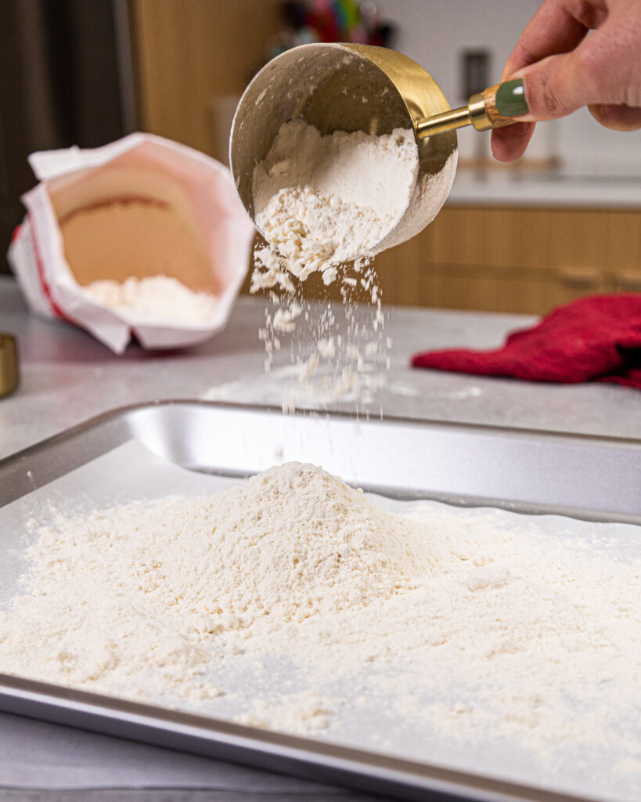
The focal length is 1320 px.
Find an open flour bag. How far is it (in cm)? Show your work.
Pixel: (133, 241)
Opposite edges: (23, 222), (248, 263)
Span in the image = √((248 − 23)² + (263 − 222)²) = 229 px
Physical span ≈ 13.6 cm
Distance from the camera = focal length × physical span / span in the image = 1320 × 13.6 / 229 = 78.4 cm
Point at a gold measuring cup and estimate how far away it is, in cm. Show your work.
Pixel: (351, 109)
Opposite edges: (241, 97), (513, 121)
Span in the image = √((513 − 241)² + (121 − 97)²) = 273 px
Physical span ≈ 11.3 cm
Distance from the camera = focal length × physical span / span in the image = 1320 × 11.3 / 273 = 54.6 cm
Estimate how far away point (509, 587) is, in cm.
50.1
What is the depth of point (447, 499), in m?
0.599
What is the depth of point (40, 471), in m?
0.599
